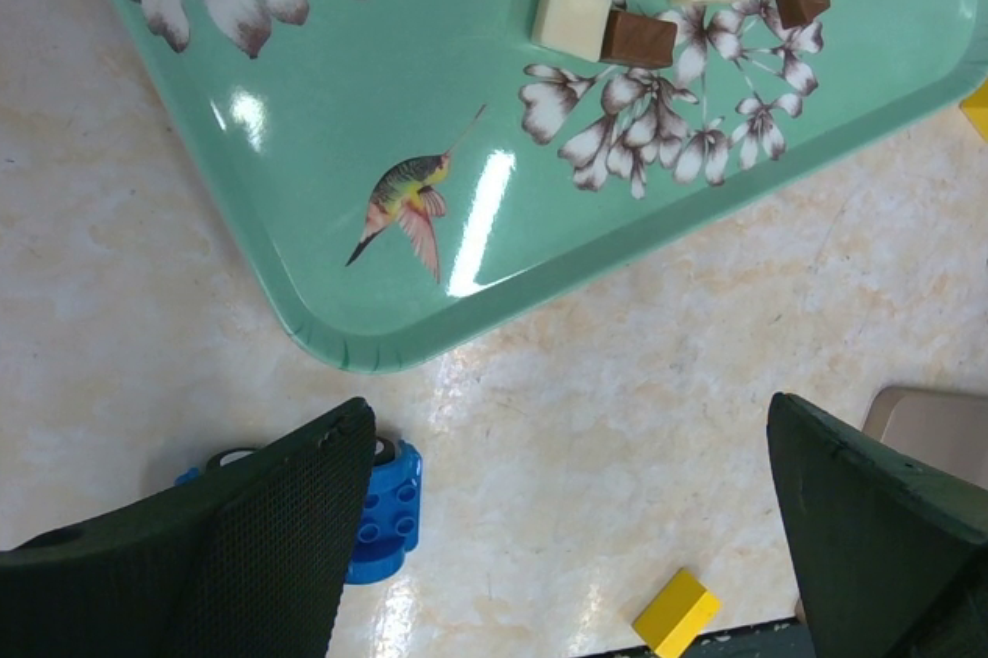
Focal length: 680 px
The way the cream cube near column 567, row 27 must go, vertically in the frame, to land at the yellow block near column 668, row 624 is down.
Pushing the yellow block near column 668, row 624 to the cream cube near column 567, row 27 moves it, in depth from the camera, closer
The direction the yellow block near column 668, row 624 must move sideways to be horizontally centred in the image is left.
